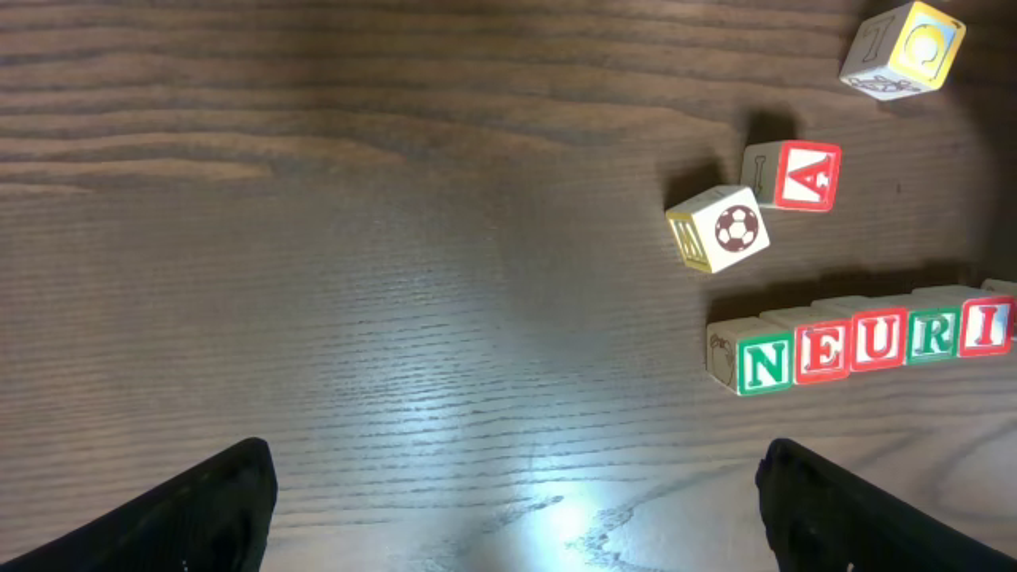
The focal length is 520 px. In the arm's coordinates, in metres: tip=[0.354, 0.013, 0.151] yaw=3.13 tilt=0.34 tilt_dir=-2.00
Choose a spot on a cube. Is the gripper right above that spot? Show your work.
Cube: pixel (906, 46)
Spot straight below the gripper: (462, 308)
Gap right in the picture ≈ 0.195 m
Gap up in the picture ≈ 0.123 m
Picture right, in the arm's axes = (cos(yaw), sin(yaw)) = (cos(3.13), sin(3.13)) = (-1.000, 0.012)
Picture up, in the arm's axes = (-sin(yaw), cos(yaw)) = (-0.012, -1.000)
Move = gap right * picture right + gap up * picture up = 0.195 * (-1.000, 0.012) + 0.123 * (-0.012, -1.000) = (-0.196, -0.121) m
New position = tip + move = (0.354, 0.013) + (-0.196, -0.121) = (0.158, -0.108) m
Distance to move = sqrt((-0.196)^2 + (-0.121)^2) = 0.230 m
Lined up (within 0.02 m)? 0.230 >= 0.02, so no
